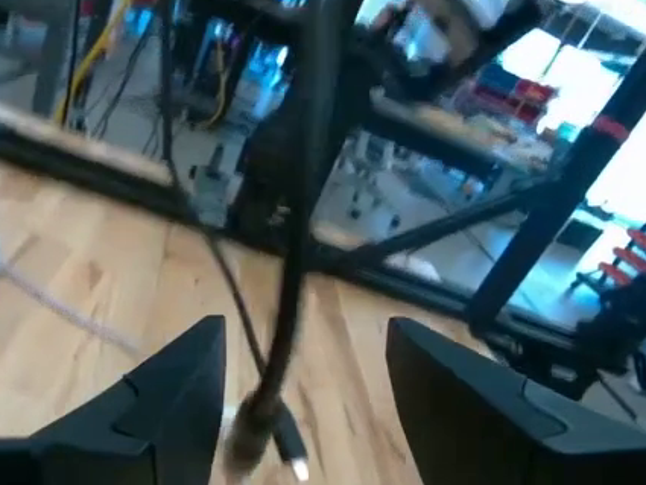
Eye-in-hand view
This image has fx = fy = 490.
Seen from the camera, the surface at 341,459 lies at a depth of 38.9 centimeters.
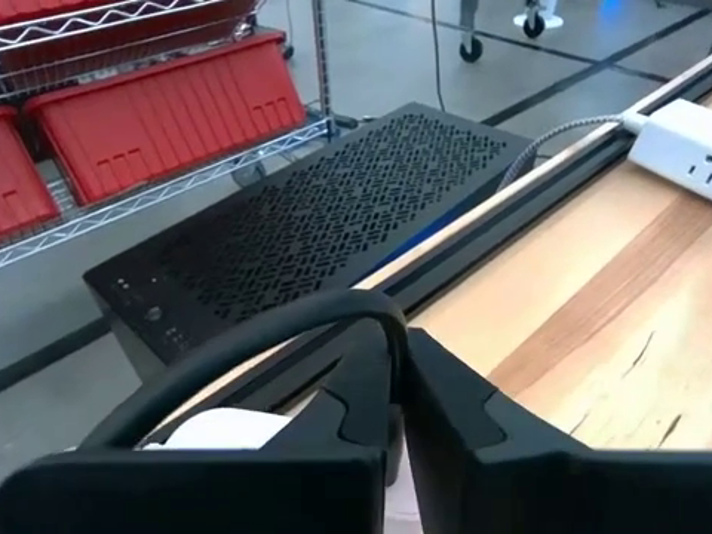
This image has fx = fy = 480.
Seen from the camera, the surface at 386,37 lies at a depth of 275.2 centimeters.
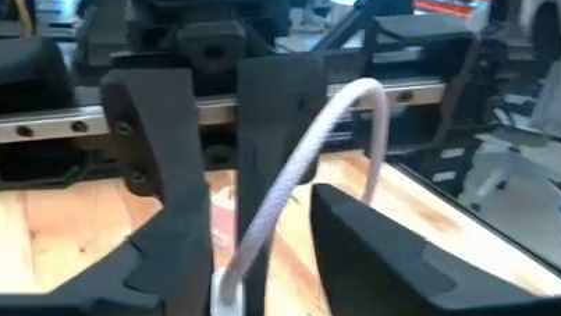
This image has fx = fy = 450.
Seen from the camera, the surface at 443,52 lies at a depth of 17.2 centimeters.
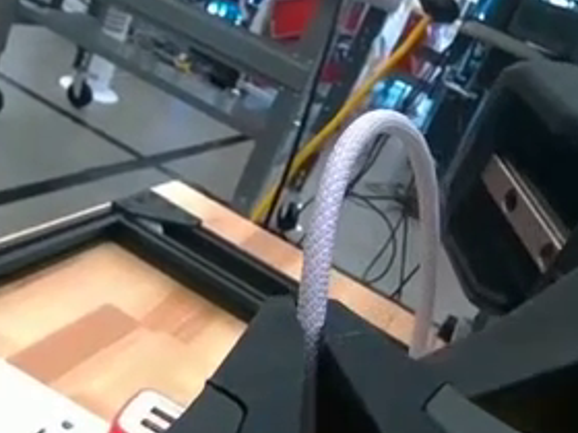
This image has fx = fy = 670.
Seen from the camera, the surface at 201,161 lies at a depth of 287.6 centimeters.
